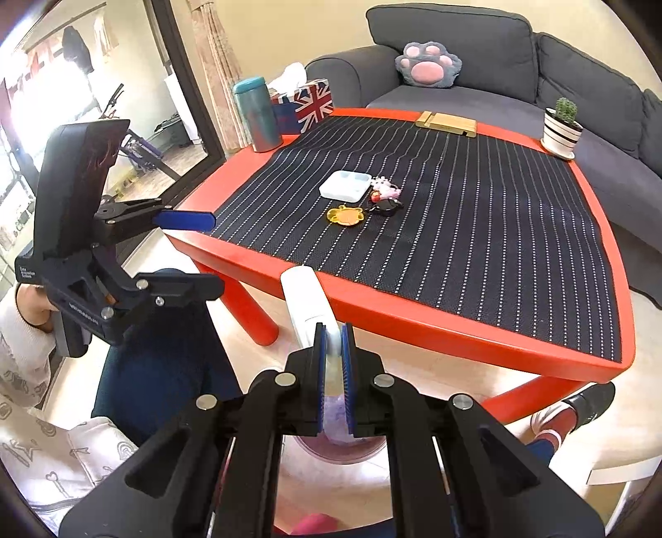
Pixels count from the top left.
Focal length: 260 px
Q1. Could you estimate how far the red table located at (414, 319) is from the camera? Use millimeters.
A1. 208

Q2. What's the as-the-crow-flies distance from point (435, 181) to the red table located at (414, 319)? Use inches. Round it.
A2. 8

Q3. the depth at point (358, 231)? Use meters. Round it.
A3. 0.28

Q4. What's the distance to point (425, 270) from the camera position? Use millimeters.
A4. 237

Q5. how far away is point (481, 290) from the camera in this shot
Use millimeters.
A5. 211

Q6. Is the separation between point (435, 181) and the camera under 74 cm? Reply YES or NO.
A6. YES

